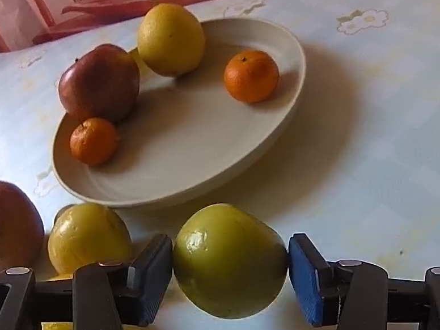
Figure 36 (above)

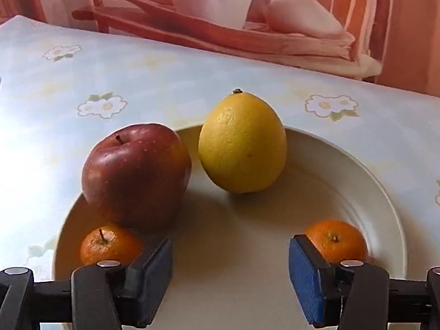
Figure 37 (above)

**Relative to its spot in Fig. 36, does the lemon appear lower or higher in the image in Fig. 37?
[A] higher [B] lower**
B

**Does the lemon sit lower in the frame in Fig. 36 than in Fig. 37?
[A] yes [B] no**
B

